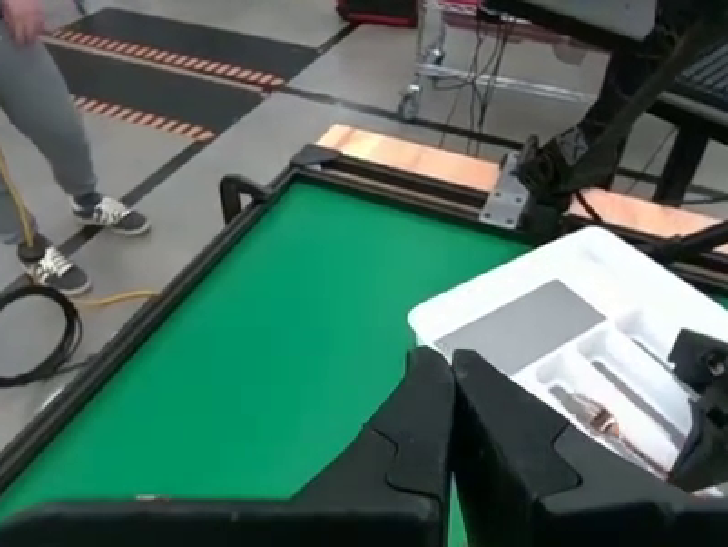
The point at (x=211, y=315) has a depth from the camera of 2.3ft.
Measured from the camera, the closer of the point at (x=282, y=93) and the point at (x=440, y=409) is the point at (x=440, y=409).
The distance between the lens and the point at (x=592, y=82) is 9.4ft.
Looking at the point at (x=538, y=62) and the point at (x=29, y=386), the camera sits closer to the point at (x=29, y=386).
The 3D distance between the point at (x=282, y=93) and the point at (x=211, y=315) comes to 8.1ft.
